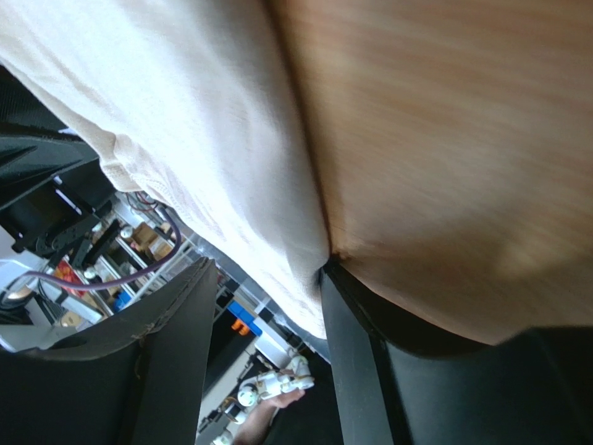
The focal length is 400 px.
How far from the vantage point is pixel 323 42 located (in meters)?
0.06

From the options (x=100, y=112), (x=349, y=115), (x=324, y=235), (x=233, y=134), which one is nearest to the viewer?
(x=349, y=115)

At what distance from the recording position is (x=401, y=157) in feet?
0.21

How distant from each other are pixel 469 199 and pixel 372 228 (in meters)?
0.04

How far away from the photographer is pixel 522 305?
7.7 centimetres

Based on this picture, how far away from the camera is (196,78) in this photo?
8.6cm

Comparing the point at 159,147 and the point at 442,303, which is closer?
the point at 442,303

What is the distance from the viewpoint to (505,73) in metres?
0.04

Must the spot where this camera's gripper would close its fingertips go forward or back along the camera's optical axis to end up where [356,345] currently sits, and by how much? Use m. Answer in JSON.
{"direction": "back", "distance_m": 0.057}

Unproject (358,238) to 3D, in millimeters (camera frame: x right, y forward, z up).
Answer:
(17, 110, -4)

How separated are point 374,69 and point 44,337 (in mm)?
1017

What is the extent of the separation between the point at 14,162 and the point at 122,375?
220 mm

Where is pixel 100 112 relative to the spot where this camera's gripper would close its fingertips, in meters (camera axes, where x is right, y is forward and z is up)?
(-0.078, 0.025, 0.067)

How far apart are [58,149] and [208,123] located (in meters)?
0.17

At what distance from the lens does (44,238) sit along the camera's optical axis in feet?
1.43

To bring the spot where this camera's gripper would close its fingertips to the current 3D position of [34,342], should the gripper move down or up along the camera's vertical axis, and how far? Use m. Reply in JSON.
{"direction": "down", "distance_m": 0.243}

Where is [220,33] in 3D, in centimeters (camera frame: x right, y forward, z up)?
(-1.3, 6.6, 3.2)

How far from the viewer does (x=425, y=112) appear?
0.173ft

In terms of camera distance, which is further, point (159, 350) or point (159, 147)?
point (159, 147)

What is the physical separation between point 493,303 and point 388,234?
0.084ft

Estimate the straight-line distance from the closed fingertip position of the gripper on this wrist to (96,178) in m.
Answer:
0.41

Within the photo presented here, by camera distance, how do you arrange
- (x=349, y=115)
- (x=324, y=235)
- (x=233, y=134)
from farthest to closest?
(x=324, y=235), (x=233, y=134), (x=349, y=115)

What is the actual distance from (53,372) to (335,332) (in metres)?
0.09

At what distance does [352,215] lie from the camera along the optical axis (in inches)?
3.91

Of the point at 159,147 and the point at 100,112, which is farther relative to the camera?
the point at 100,112

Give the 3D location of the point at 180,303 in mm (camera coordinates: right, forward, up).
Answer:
(-29, 98, -20)

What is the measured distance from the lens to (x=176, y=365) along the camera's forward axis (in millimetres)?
92
